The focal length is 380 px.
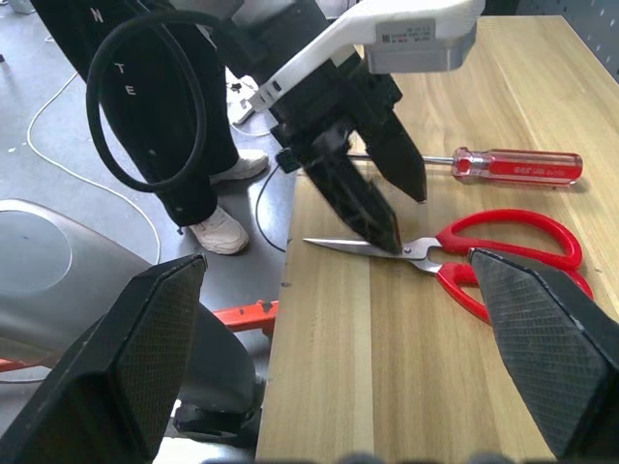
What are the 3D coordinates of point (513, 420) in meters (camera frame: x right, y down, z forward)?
(0.096, 0.087, 0.175)

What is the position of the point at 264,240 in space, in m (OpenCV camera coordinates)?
(-0.116, 0.022, 1.093)

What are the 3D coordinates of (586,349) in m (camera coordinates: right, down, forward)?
(0.045, 0.019, 0.061)

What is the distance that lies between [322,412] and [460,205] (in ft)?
0.528

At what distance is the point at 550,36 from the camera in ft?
1.301

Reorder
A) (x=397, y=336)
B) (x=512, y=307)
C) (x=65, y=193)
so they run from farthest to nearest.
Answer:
(x=65, y=193) → (x=397, y=336) → (x=512, y=307)

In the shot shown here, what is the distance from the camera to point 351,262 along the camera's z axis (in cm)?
23.2

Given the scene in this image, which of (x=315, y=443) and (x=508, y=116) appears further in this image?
(x=508, y=116)

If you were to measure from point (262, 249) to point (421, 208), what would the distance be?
0.844 m

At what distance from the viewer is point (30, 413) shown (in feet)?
0.175

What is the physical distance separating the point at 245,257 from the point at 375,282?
2.820ft

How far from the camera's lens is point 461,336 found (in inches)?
7.90

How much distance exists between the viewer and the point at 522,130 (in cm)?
30.6

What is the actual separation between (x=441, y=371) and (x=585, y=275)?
0.356 ft

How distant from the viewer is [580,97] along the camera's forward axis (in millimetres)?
326

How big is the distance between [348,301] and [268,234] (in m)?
0.897

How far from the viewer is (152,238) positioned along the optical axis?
42.49 inches

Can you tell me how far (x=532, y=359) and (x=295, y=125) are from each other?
0.494 ft

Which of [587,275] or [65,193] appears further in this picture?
[65,193]

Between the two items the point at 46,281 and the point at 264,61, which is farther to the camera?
the point at 46,281

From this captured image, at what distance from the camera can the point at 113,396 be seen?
0.198 ft

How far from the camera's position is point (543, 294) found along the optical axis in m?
0.073

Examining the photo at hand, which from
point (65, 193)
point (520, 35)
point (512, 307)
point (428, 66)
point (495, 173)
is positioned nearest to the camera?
point (512, 307)
